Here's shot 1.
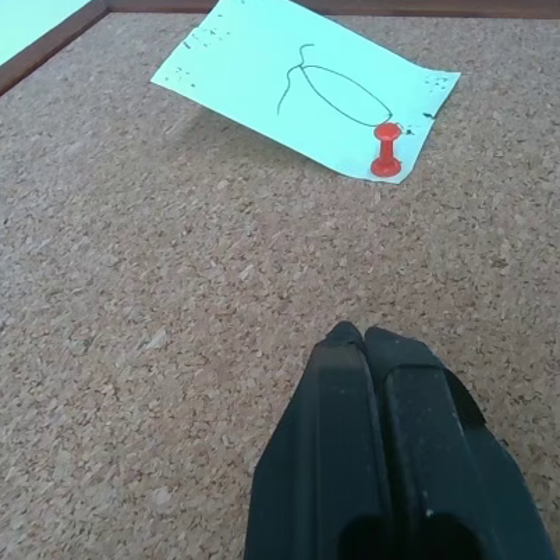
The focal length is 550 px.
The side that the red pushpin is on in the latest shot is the right.
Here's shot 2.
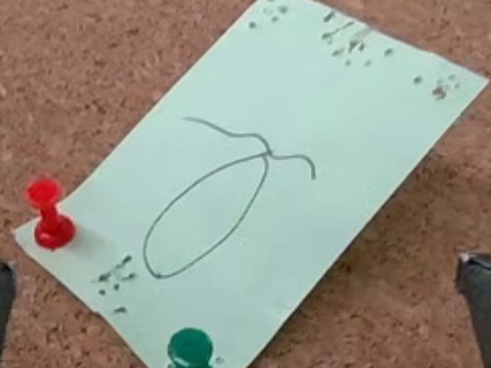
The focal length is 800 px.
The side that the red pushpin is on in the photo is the left.
